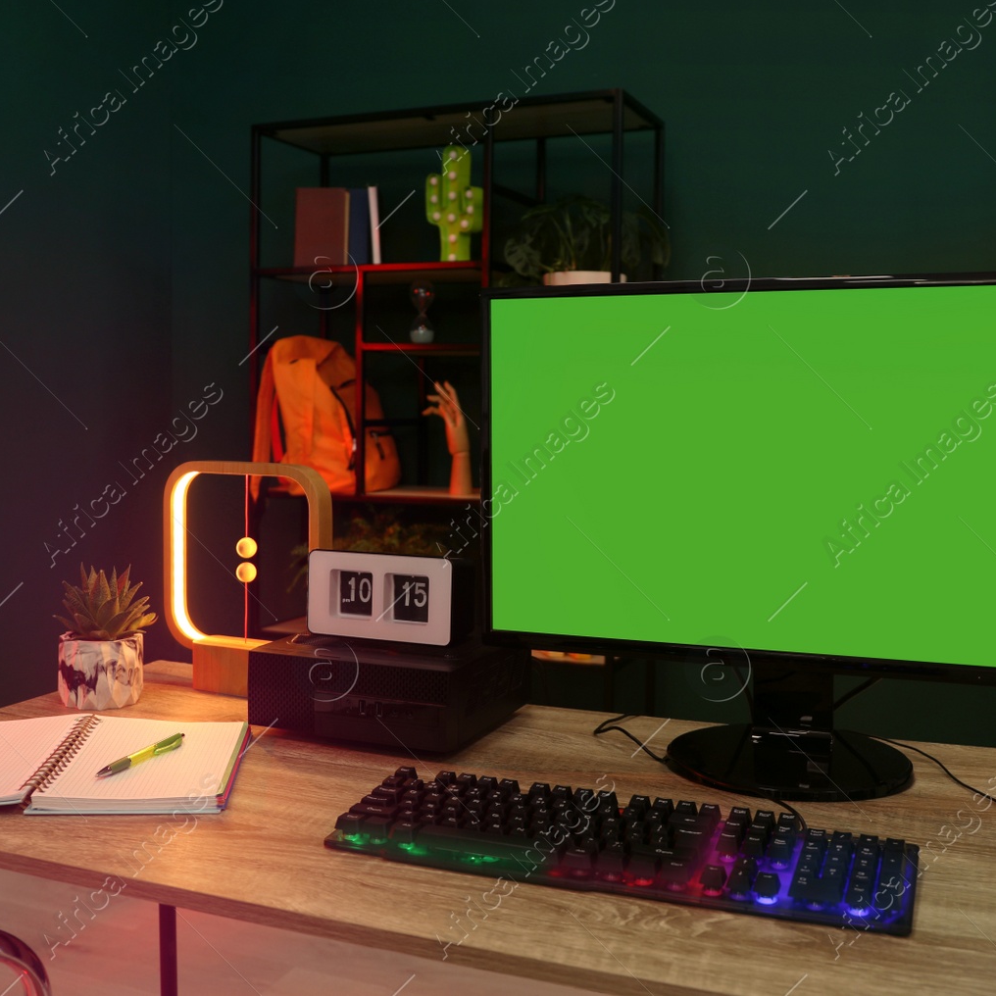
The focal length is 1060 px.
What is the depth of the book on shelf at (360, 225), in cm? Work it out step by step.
Endpoints: (355, 187), (361, 264)
Physical span ≈ 22.3 cm
Apparent span = √((361 − 355)² + (264 − 187)²) = 77 px
Distance = focal length × physical span / apparent span = 1060 × 22.3 / 77 = 307.0 cm
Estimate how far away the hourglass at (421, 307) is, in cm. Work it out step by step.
Endpoints: (422, 281), (422, 343)
Physical span ≈ 17.8 cm
Apparent span = 343 − 281 = 62 px
Distance = focal length × physical span / apparent span = 1060 × 17.8 / 62 = 304.3 cm
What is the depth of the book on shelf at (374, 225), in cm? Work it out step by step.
Endpoints: (372, 185), (377, 264)
Physical span ≈ 22.7 cm
Apparent span = √((377 − 372)² + (264 − 185)²) = 79 px
Distance = focal length × physical span / apparent span = 1060 × 22.7 / 79 = 304.6 cm
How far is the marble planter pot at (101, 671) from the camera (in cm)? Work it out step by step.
Endpoints: (58, 671), (143, 671)
Physical span ≈ 11.0 cm
Apparent span = 143 − 58 = 85 px
Distance = focal length × physical span / apparent span = 1060 × 11.0 / 85 = 137.2 cm
